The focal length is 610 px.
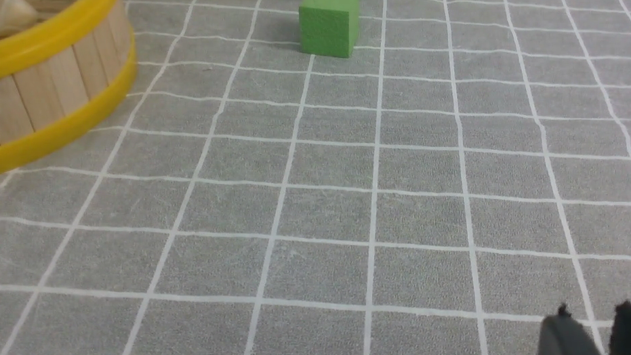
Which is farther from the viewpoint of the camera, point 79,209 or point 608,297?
point 79,209

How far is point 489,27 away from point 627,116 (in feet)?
0.362

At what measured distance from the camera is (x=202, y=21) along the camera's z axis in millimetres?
396

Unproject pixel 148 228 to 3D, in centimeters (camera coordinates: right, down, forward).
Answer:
(-6.7, 2.1, 25.1)

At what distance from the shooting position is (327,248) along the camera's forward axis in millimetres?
239

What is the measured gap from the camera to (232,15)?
0.402m

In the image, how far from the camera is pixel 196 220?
25.5 centimetres

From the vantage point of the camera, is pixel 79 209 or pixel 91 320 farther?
pixel 79 209

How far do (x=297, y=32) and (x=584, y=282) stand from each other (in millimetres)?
233

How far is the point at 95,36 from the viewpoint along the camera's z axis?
1.000 feet

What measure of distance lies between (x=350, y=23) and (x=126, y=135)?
0.138 m

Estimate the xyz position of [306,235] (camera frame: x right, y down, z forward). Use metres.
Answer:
(-0.004, 0.023, 0.245)

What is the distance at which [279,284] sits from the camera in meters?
0.226

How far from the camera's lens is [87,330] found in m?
0.214

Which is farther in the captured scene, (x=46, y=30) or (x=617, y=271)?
(x=46, y=30)

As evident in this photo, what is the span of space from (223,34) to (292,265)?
7.78 inches

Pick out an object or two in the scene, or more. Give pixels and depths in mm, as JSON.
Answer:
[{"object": "worktop", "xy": [380, 215], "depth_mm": 253}]

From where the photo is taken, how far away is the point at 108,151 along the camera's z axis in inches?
11.52
